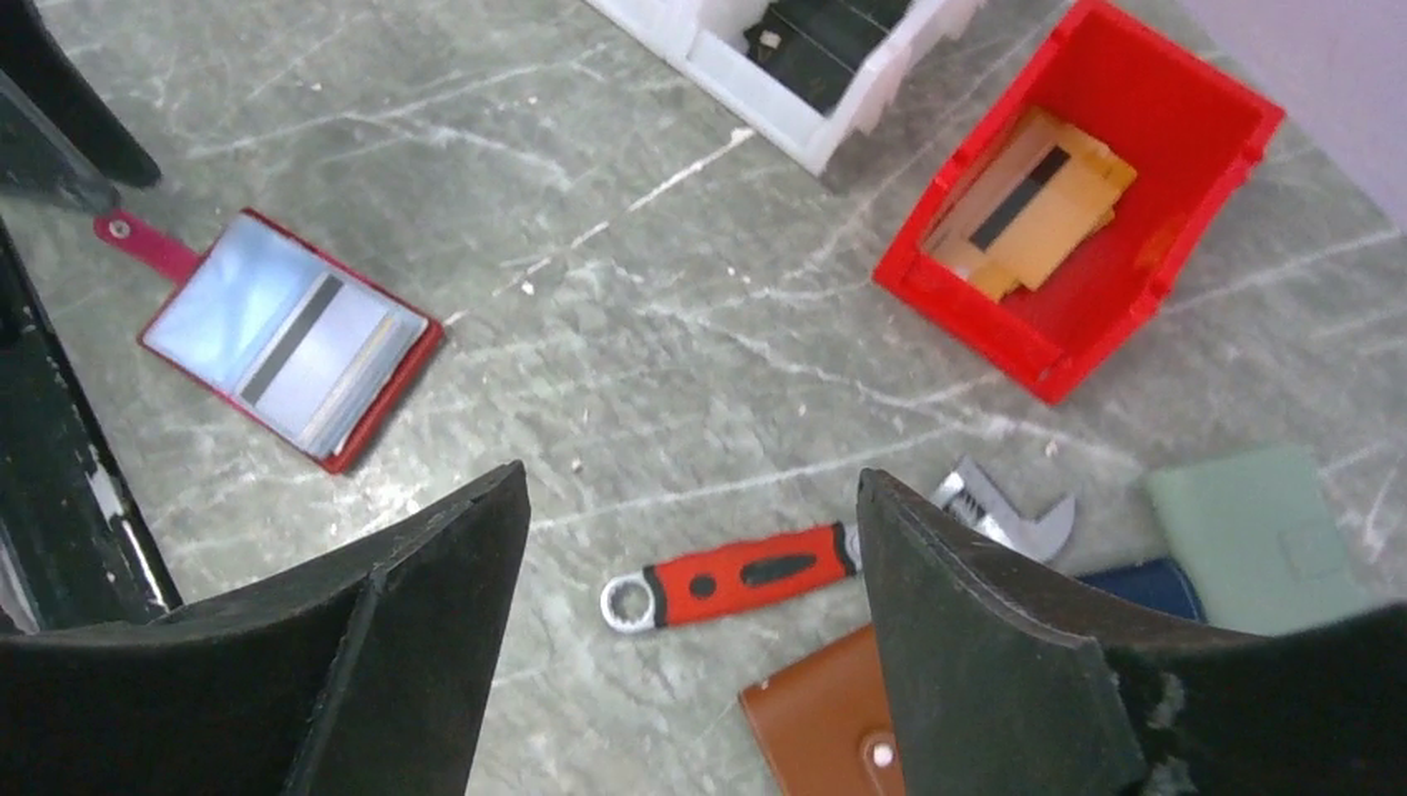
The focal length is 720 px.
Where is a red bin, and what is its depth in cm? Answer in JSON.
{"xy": [1185, 123], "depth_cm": 38.9}
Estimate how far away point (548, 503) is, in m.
0.402
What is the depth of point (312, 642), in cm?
7.2
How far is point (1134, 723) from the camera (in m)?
0.052
